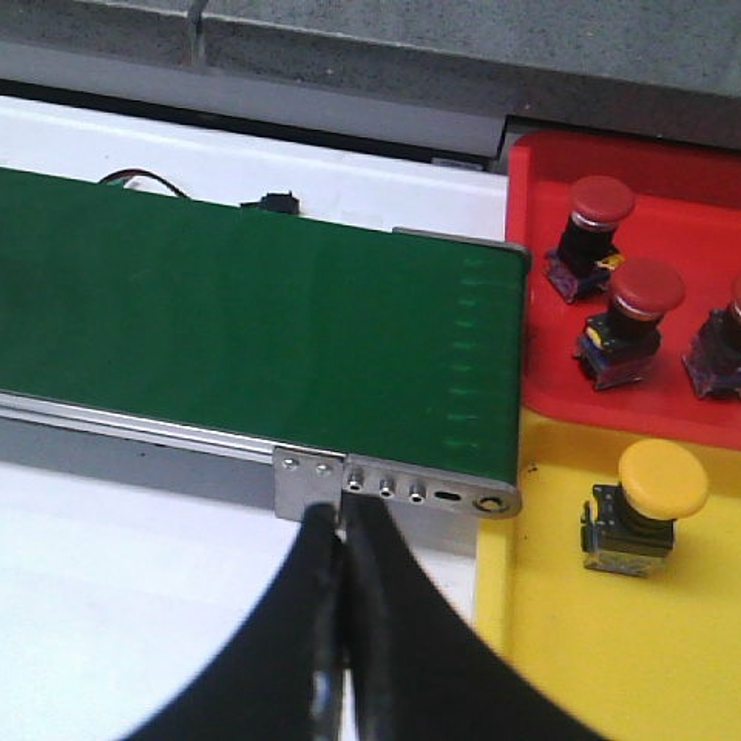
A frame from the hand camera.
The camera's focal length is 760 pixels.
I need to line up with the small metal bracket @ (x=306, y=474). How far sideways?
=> For the small metal bracket @ (x=306, y=474): 1.9 centimeters to the left.
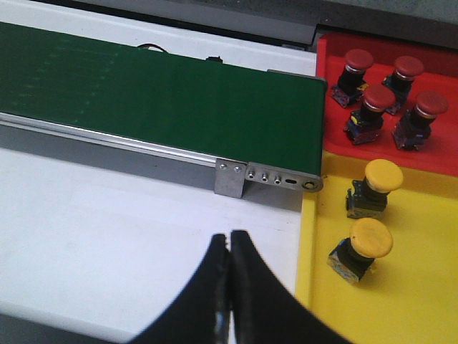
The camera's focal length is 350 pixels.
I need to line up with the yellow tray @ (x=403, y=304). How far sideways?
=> For the yellow tray @ (x=403, y=304): 17.4 centimeters to the right.
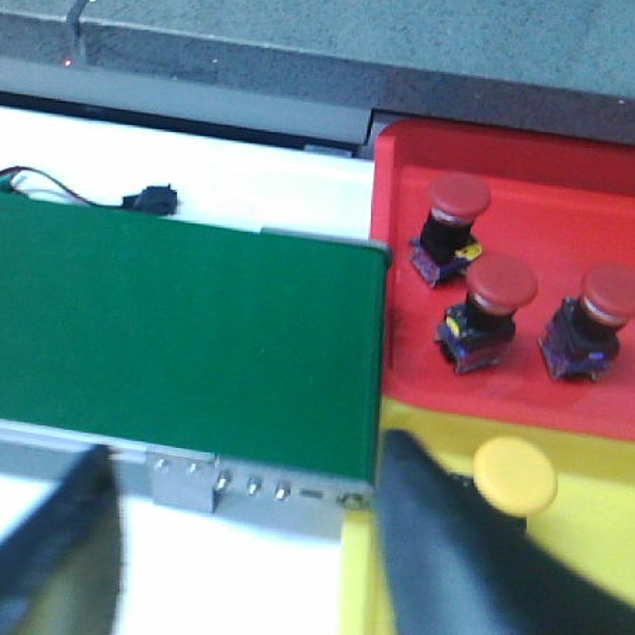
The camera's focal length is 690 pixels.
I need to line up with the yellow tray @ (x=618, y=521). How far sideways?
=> For the yellow tray @ (x=618, y=521): 20.3 centimeters to the right.
